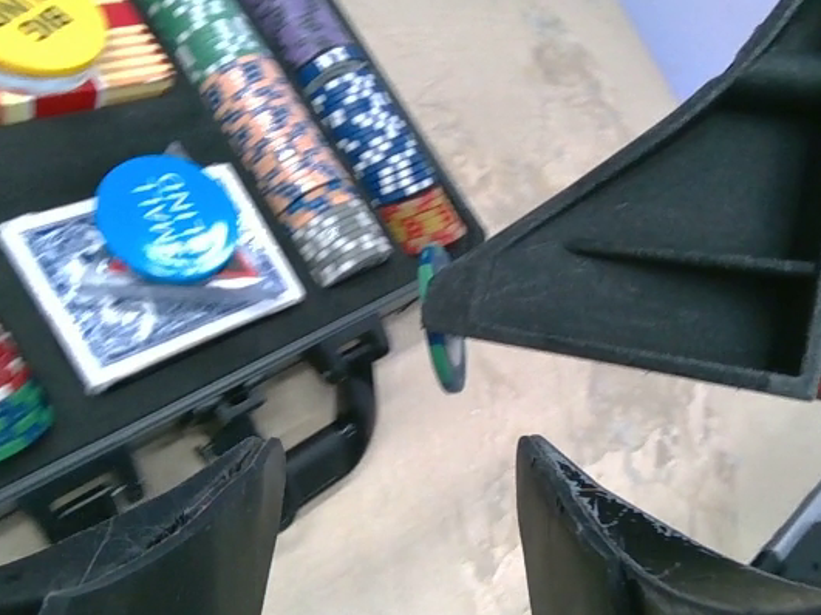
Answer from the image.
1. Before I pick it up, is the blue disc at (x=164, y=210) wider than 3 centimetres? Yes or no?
Yes.
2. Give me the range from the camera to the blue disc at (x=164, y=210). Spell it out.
Twenty-four centimetres.
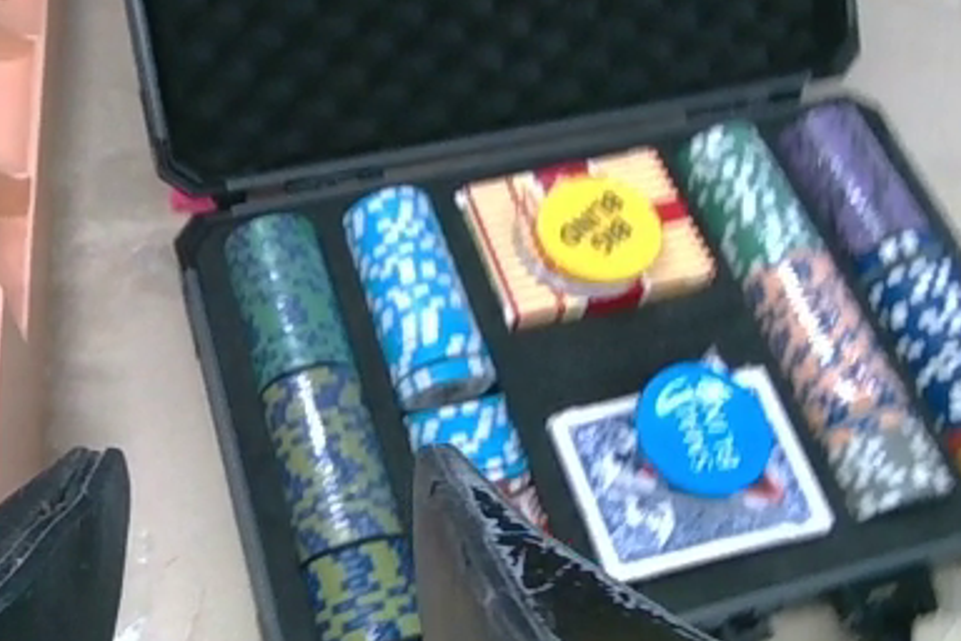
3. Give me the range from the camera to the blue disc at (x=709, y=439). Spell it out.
Thirty-nine centimetres.
